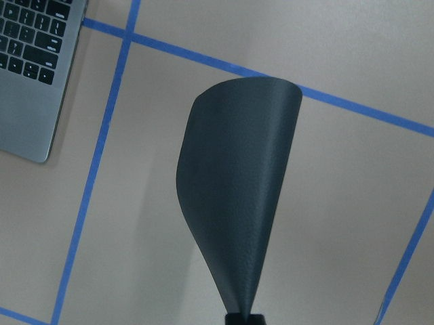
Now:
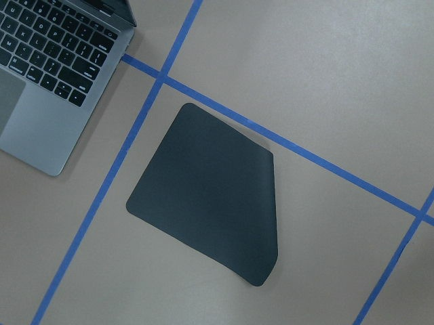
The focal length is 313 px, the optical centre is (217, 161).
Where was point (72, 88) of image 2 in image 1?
[39, 66]
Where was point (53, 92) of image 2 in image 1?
[21, 75]
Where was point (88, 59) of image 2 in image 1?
[48, 31]
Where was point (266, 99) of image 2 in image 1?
[249, 36]
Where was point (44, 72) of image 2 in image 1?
[9, 56]
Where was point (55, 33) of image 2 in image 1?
[10, 11]
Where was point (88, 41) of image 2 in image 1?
[44, 12]
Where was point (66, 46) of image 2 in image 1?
[24, 22]
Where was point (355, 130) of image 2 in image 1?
[361, 52]
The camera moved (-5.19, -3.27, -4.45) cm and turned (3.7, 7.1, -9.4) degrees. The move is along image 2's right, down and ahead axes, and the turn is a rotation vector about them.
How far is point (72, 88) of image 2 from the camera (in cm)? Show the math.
Same point in image 1: (39, 66)
Lens distortion: small
Without the rotation = (39, 66) rotated by (-3.7, -7.1, 9.4) degrees = (6, 49)
Parallax in x = 6 - 72 = -66 px
Pixels from centre = 6 - 217 = -211 px
Depth = (focal length · move right - pixels from centre · move ahead) / parallax = (313 · (-5.19) - (-211) · (-4.45)) / (-66) = (-1624.47 - 938.95) / (-66) = -2563.42 / (-66) = 38.8 cm
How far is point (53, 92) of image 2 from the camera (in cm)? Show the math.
Same point in image 1: (21, 75)
Lens distortion: small
Without the rotation = (21, 75) rotated by (-3.7, -7.1, 9.4) degrees = (-16, 54)
Parallax in x = -16 - 53 = -69 px
Pixels from centre = -16 - 217 = -233 px
Depth = (focal length · move right - pixels from centre · move ahead) / parallax = (313 · (-5.19) - (-233) · (-4.45)) / (-69) = (-1624.47 - 1036.85) / (-69) = -2661.32 / (-69) = 38.6 cm
